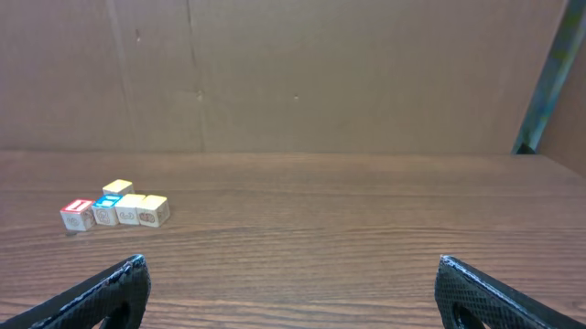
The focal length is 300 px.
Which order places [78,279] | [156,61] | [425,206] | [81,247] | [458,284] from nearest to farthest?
[458,284], [78,279], [81,247], [425,206], [156,61]

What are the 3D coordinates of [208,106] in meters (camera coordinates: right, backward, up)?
(-0.165, -0.598, 0.115)

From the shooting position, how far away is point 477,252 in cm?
36.6

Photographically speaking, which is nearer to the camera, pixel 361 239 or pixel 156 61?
pixel 361 239

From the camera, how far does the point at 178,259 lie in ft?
1.157

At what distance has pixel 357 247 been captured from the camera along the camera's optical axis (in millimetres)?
373

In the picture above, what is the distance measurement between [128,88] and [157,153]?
0.461 feet

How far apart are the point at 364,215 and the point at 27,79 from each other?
0.687 metres

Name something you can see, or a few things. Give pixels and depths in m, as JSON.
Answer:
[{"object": "cardboard wall", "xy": [320, 73], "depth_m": 0.573}, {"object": "blue-faced cube", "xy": [105, 210], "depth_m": 0.398}, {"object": "red-faced cube", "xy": [78, 215], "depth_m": 0.385}]

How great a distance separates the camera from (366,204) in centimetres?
46.2

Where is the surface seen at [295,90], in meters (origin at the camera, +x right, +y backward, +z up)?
(0.010, -0.586, 0.145)

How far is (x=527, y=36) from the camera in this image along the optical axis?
0.551 m

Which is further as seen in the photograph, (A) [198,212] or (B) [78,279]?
(A) [198,212]

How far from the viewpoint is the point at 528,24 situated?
542 millimetres

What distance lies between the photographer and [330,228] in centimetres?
40.7

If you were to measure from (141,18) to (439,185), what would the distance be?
605 mm

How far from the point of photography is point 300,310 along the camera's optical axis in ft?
0.956

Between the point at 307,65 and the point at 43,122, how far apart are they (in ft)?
1.845
